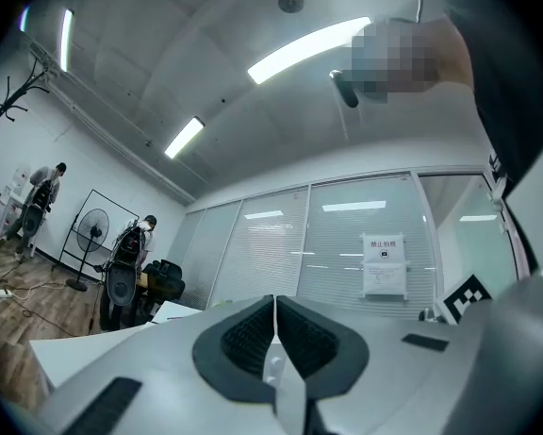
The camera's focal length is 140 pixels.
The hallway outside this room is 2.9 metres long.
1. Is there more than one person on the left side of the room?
Yes, there are two people on the left side of the room.
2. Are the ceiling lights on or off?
The ceiling lights are on.
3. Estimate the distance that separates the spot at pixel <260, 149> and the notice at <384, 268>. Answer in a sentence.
The direct distance between the spot at pixel <260, 149> and the notice at <384, 268> works out to 3.03m.
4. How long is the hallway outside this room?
2.9 metres
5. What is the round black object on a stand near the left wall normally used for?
It is a fan, used for moving air to cool a room.
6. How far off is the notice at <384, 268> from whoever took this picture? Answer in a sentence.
Along the camera's viewing axis, the notice at <384, 268> is 0.91m out.
